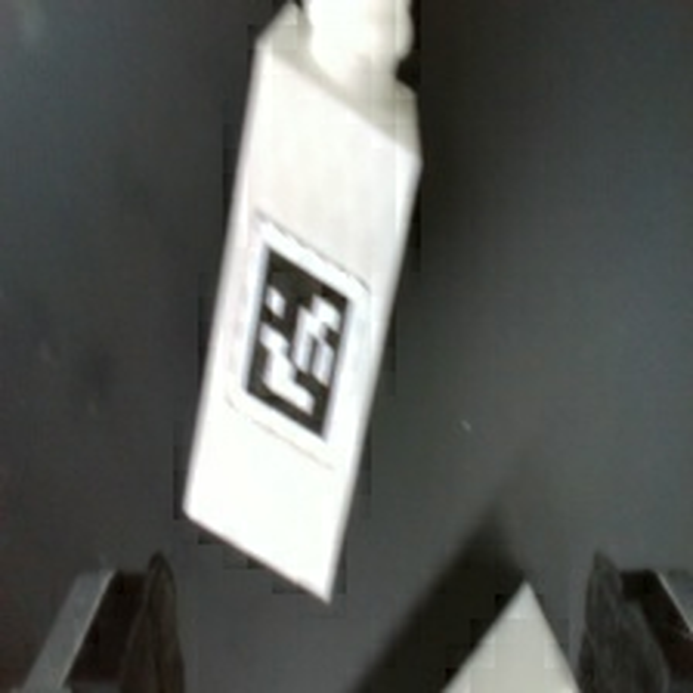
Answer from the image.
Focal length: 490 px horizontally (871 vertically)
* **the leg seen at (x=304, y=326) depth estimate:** 111 mm
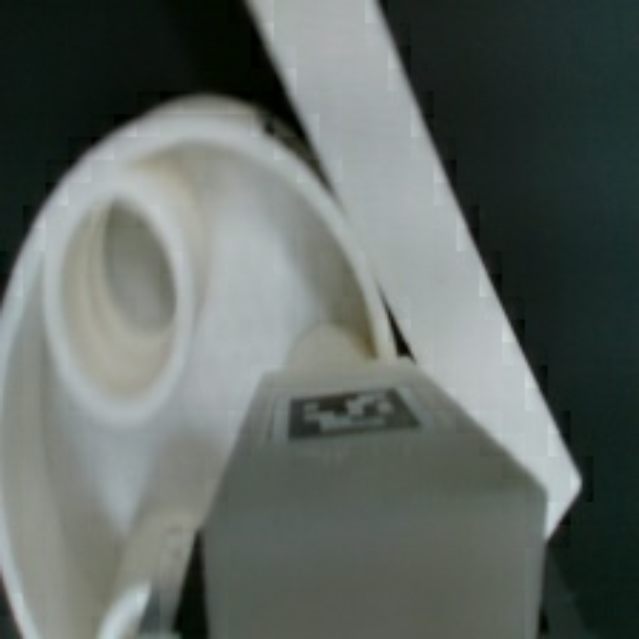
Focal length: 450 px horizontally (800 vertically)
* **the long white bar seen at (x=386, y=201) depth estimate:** 103 mm
